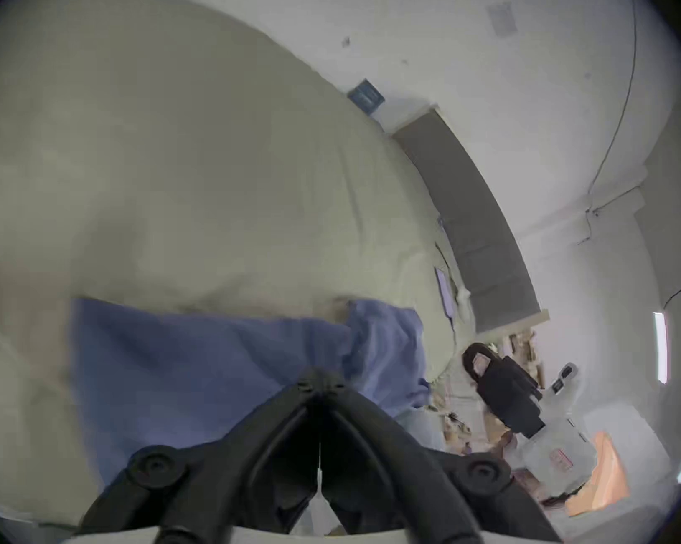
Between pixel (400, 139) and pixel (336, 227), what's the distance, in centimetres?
111.3 cm
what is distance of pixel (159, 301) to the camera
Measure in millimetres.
138 mm
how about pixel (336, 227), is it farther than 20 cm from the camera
yes
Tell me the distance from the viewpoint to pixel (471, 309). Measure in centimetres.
89.0 cm
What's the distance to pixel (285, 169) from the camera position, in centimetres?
31.3 cm
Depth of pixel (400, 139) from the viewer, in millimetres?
1176 mm
